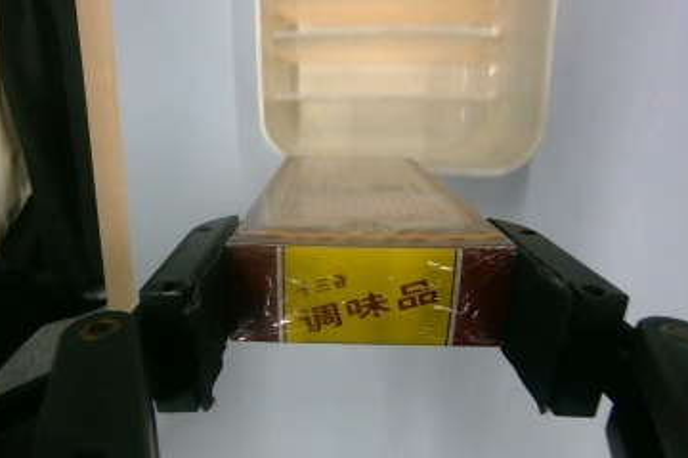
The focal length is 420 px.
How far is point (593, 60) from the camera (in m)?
0.274
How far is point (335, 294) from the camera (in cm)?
8.2
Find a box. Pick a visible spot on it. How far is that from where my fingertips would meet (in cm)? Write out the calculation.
Where the fingertips would meet: at (351, 252), depth ≈ 11.2 cm
Box: at (371, 262), depth ≈ 8.0 cm
Ahead = object depth - fingertip depth = 8.0 - 11.2 = -3.2 cm
Right of the fingertips ≈ 0.1 cm
Down from the fingertips ≈ 0.0 cm
Total distance = sqrt(ahead^2 + right^2 + down^2) = sqrt((-3.2)^2 + 0.1^2 + 0.0^2) = 3.2 cm
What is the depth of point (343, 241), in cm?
8.3
